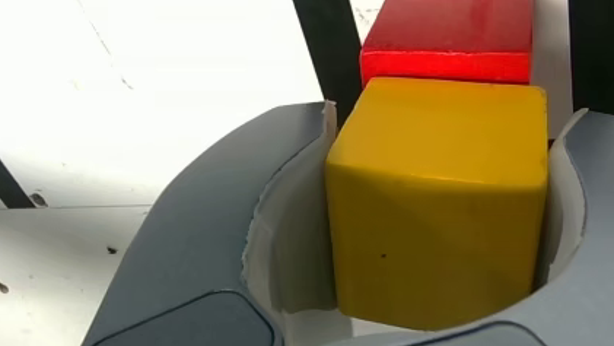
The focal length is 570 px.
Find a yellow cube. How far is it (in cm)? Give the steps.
Position in the image: (436, 167)
Edge pixels: (328, 199), (541, 211)
Apparent size = √((541 − 328)² + (211 − 199)²) = 213 px
Actual size ≈ 3.8 cm
Distance = focal length × actual size ÷ apparent size = 570 × 3.8 ÷ 213 = 10.2 cm
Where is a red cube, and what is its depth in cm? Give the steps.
Position in the image: (430, 32)
Edge pixels: (368, 35), (531, 35)
Apparent size = 531 − 368 = 163 px
Actual size ≈ 3.9 cm
Distance = focal length × actual size ÷ apparent size = 570 × 3.9 ÷ 163 = 13.6 cm
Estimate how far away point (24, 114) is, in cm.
24.3
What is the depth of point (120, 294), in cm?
7.7
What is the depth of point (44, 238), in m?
0.297
